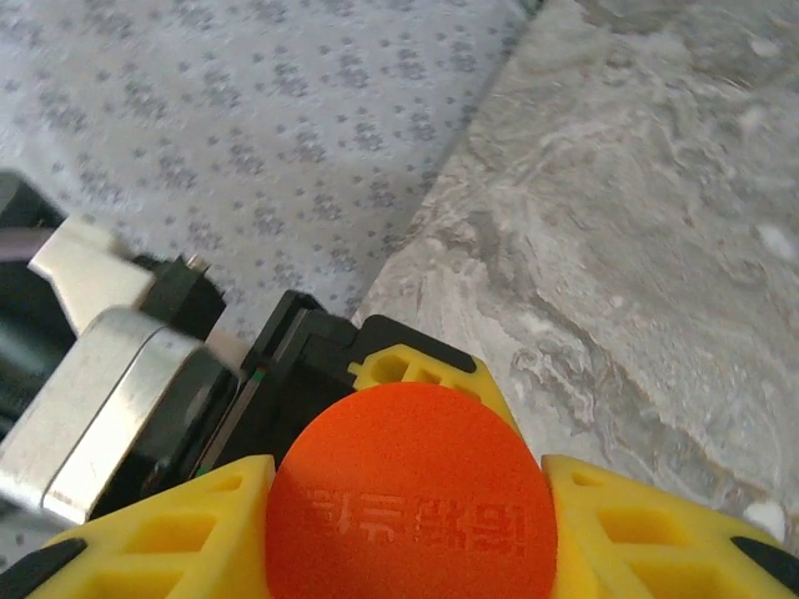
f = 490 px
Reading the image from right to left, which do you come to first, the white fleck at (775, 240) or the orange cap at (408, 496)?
the white fleck
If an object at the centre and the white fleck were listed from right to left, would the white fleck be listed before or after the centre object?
before
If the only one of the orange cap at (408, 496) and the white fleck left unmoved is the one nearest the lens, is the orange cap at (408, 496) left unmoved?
yes
